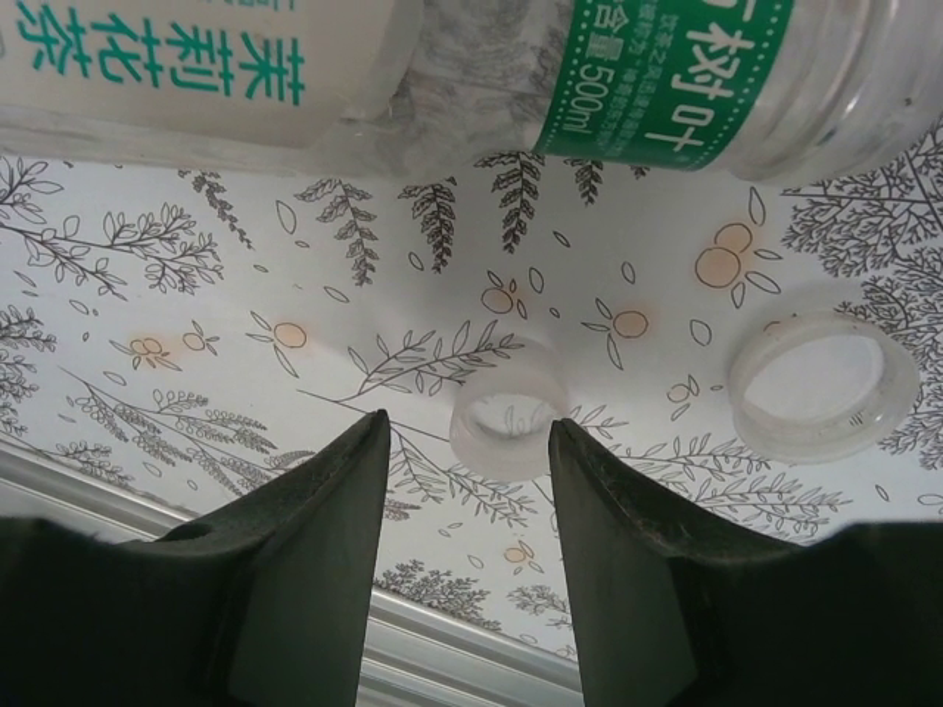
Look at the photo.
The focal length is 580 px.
Query: If someone behind the camera can't find the wider white cap at <824, 389>, should I say check to the left or right of the small translucent cap at <509, 414>? Return JSON.
Result: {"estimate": "right"}
Query: If I want to set a napkin beside the small translucent cap at <509, 414> on the side facing the wider white cap at <824, 389>, which side of the small translucent cap at <509, 414> is that in the image, right or left? Return JSON.
Result: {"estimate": "right"}
